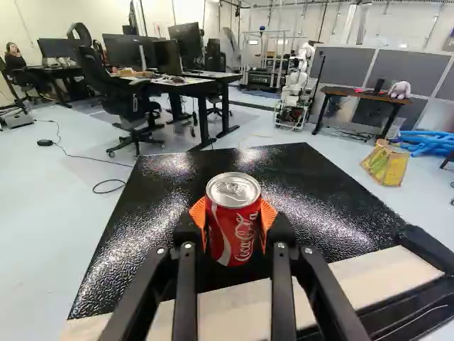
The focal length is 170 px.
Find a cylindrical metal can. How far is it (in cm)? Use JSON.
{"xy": [234, 197], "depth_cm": 15.6}
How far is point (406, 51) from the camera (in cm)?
216.2
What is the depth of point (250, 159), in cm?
41.9
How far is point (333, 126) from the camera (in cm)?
301.8
